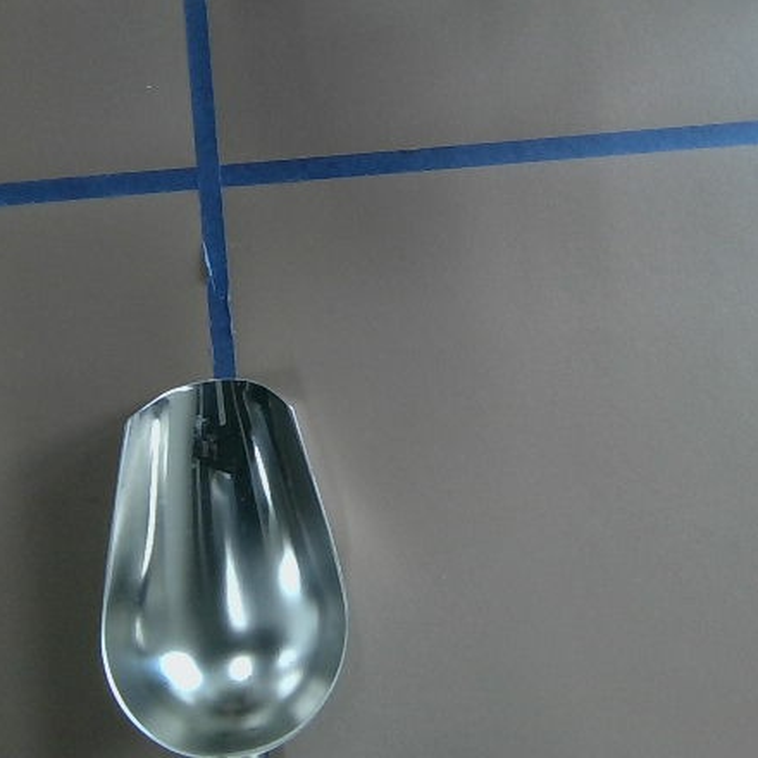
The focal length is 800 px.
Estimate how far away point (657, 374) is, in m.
0.355
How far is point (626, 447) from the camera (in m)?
0.356
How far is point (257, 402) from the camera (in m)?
0.346
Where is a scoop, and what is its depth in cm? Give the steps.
Position in the image: (224, 627)
Edge pixels: (107, 568), (338, 568)
Span in pixels = 338 - 107 = 231 px
True span ≈ 9.4 cm
Depth = focal length · true span / span in pixels = 800 · 9.4 / 231 = 32.6 cm
